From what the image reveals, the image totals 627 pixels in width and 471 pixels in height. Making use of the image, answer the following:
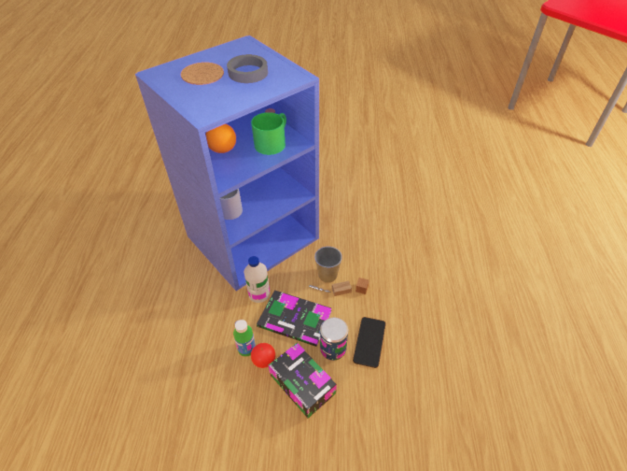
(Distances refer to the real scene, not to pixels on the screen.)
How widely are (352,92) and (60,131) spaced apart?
1.296 m

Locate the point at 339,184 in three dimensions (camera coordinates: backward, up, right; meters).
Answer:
(-1.728, 0.194, 0.099)

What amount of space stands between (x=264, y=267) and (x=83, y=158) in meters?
1.019

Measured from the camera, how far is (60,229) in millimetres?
1584

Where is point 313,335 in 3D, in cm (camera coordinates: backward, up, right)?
(-128.0, -28.4, 0.2)

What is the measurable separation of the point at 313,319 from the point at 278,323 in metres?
0.100

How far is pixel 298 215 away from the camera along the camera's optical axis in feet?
5.087

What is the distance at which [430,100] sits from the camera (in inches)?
83.53

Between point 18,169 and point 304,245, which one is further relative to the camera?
point 18,169

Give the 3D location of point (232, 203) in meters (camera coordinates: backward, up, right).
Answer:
(-1.280, 0.090, -0.226)

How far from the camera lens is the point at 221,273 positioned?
4.711 feet

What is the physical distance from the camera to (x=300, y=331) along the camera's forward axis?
129.1 cm

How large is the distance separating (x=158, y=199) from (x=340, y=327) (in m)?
0.886

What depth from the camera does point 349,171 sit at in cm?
177.9

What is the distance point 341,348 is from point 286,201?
18.24 inches

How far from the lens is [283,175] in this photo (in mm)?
1452

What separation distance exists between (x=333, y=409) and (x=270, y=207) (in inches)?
23.28

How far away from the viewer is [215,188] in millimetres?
1096

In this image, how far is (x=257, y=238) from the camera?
152.9 centimetres
